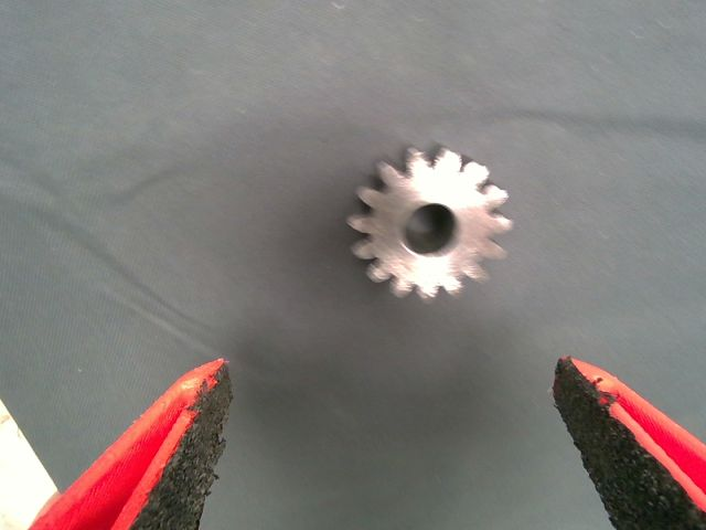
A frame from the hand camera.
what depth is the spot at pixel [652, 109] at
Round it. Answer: The spot at pixel [652, 109] sits about 12 cm away.
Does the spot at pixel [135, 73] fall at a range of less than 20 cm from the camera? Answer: yes
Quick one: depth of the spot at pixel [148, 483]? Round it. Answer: Roughly 6 cm from the viewpoint.
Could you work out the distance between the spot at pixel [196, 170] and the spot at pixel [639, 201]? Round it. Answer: Somewhere around 13 cm.
